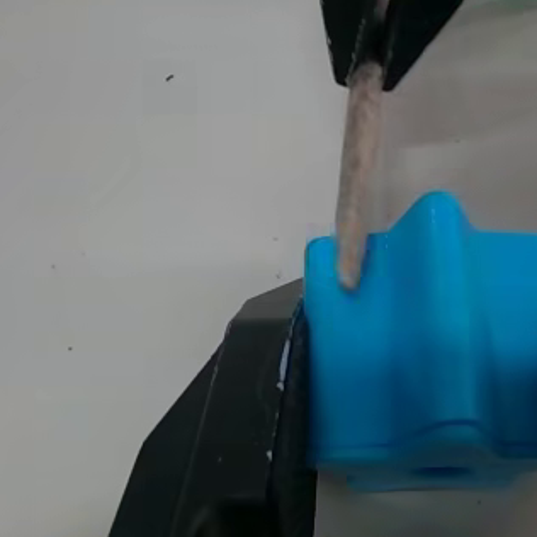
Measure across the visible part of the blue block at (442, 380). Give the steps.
True size ≈ 3.7 cm
Edges: (436, 194), (446, 486)
Size in the image = sqrt((446 - 436)^2 + (486 - 194)^2) = 292 px
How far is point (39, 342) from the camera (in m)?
0.101
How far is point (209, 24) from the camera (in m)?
0.126
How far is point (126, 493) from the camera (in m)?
0.060
